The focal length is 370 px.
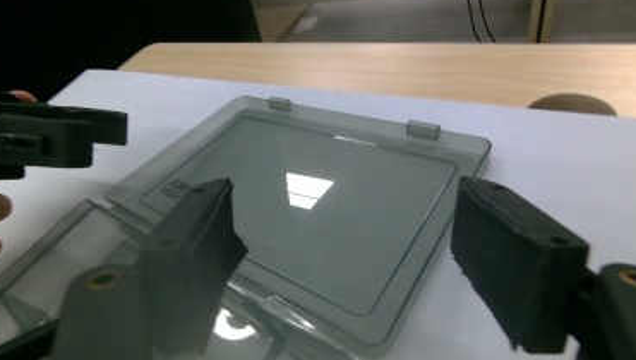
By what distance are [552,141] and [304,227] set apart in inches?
5.70

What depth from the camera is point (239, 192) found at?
24.9 centimetres

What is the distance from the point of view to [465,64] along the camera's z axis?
0.308 metres

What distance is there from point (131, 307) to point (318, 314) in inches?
5.12

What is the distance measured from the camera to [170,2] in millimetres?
962

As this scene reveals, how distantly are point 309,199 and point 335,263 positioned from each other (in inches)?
1.89

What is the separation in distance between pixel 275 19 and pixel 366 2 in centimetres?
40.3

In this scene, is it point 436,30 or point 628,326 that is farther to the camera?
point 436,30

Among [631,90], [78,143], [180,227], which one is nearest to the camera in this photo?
[180,227]

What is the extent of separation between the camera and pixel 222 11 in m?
1.106

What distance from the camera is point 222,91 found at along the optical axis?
1.131 ft

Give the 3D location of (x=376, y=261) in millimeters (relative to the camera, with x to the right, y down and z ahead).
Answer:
(29, 41, 187)

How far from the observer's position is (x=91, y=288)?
2.45 inches

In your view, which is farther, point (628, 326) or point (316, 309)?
point (316, 309)

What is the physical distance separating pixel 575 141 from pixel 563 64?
108mm

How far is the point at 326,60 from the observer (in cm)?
37.5

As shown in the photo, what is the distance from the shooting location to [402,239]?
0.191 meters

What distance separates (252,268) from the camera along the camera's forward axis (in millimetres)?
206

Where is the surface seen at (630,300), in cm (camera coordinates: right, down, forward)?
(4.6, 1.8, 5.6)

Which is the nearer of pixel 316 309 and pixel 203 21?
pixel 316 309

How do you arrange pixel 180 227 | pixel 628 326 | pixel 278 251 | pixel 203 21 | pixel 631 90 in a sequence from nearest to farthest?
pixel 628 326, pixel 180 227, pixel 278 251, pixel 631 90, pixel 203 21

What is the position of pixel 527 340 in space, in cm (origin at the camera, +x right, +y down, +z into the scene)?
(3.9, 3.0, 7.0)

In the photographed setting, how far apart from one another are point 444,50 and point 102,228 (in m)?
0.303
